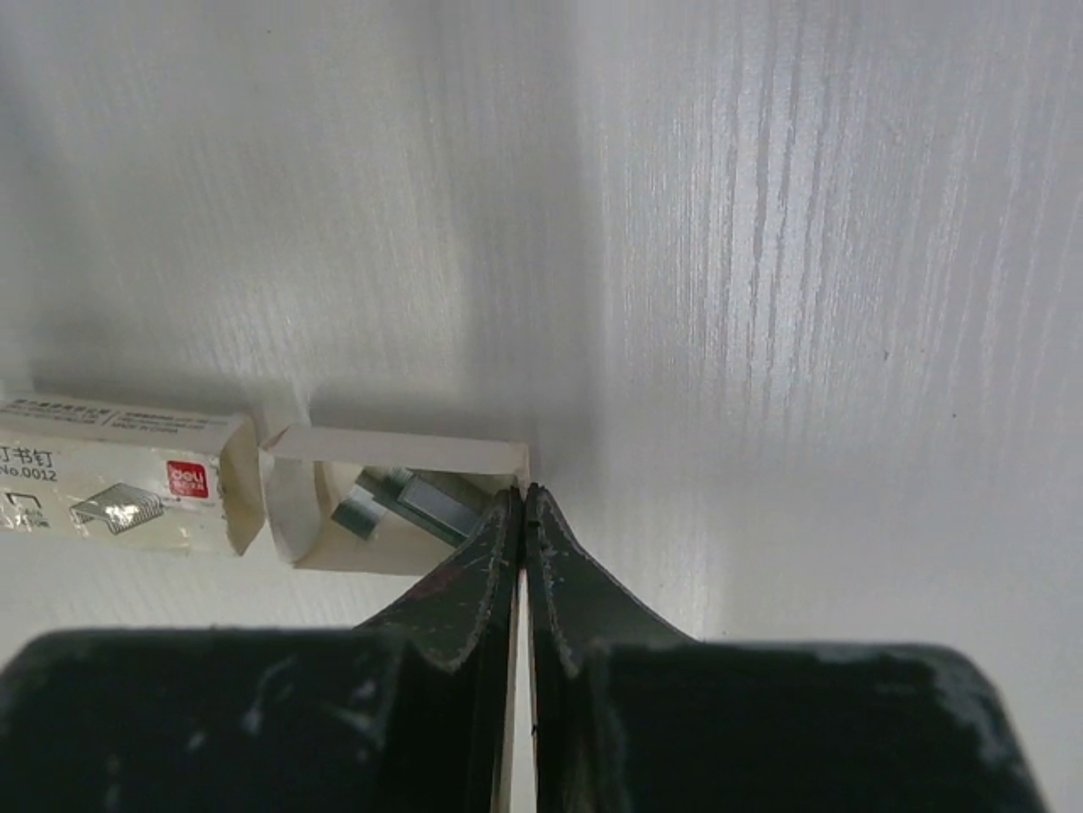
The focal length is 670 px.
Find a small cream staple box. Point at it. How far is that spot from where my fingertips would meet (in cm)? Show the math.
Where the fingertips would meet: at (524, 502), depth ≈ 14.9 cm
Small cream staple box: at (122, 475), depth ≈ 14.2 cm
Forward = object depth - fingertip depth = 14.2 - 14.9 = -0.7 cm
Right of the fingertips ≈ -8.7 cm
Down from the fingertips ≈ -0.7 cm
Distance = √(forward² + right² + down²) = √((-0.7)² + (-8.7)² + (-0.7)²) = 8.8 cm
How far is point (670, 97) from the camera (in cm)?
11.6
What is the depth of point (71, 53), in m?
0.119
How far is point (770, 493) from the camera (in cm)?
15.2
